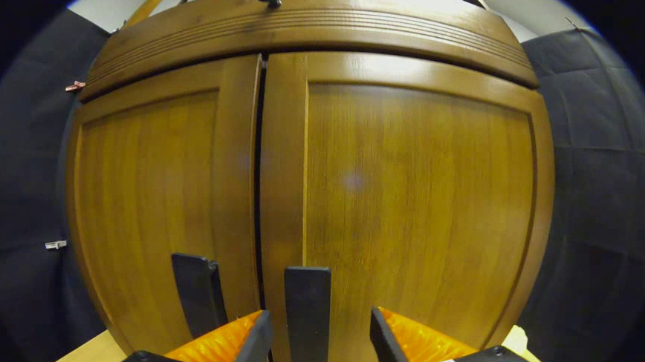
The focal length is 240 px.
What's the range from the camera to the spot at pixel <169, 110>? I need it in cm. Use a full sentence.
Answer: The range from the camera to the spot at pixel <169, 110> is 16.6 cm.
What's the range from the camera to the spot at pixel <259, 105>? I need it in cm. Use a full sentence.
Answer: The range from the camera to the spot at pixel <259, 105> is 16.7 cm.
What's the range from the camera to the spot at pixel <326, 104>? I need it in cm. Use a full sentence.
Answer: The range from the camera to the spot at pixel <326, 104> is 16.0 cm.
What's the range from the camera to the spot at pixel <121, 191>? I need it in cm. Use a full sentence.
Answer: The range from the camera to the spot at pixel <121, 191> is 16.7 cm.
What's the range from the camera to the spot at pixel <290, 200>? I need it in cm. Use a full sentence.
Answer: The range from the camera to the spot at pixel <290, 200> is 16.3 cm.
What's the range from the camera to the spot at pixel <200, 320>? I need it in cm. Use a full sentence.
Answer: The range from the camera to the spot at pixel <200, 320> is 13.9 cm.
